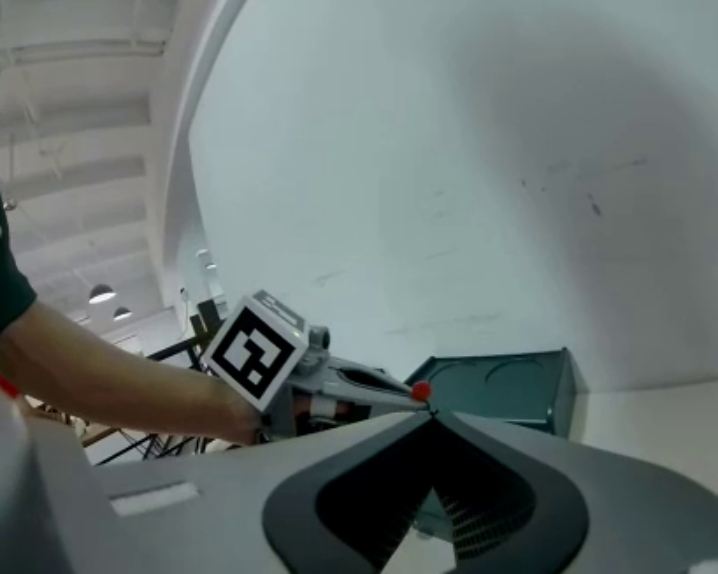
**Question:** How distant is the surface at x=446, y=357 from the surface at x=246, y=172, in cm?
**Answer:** 81 centimeters

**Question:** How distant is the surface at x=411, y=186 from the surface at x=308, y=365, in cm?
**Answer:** 31 centimeters

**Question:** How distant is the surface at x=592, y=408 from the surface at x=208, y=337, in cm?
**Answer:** 261 centimeters

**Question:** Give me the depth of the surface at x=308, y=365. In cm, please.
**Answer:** 22 centimeters

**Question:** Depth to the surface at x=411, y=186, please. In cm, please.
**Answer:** 40 centimeters

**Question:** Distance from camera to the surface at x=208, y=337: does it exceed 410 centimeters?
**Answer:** nope

